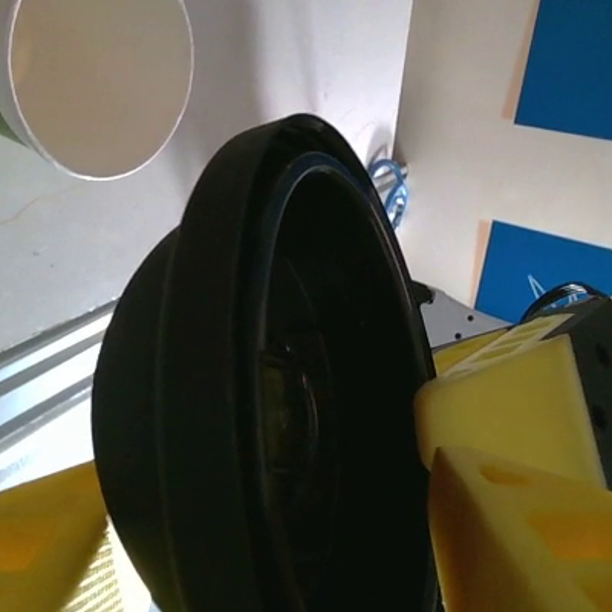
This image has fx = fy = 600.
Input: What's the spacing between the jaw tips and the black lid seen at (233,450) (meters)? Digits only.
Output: 0.034
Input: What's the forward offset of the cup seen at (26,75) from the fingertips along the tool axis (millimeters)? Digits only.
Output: 219
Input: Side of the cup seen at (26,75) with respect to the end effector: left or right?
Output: left
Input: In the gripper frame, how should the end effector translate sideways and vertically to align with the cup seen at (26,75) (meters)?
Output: 0.124 to the left, then 0.026 up
